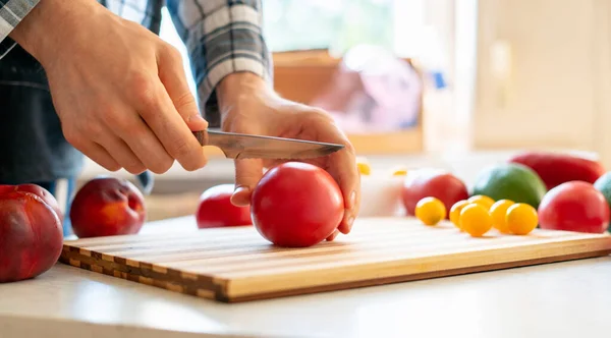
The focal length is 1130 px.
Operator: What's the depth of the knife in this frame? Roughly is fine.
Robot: 38 inches
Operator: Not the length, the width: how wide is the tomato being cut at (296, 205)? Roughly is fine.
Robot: 3 inches
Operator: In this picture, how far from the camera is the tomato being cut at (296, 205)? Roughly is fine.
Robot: 38 inches
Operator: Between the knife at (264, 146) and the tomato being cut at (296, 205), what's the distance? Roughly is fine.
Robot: 2 inches
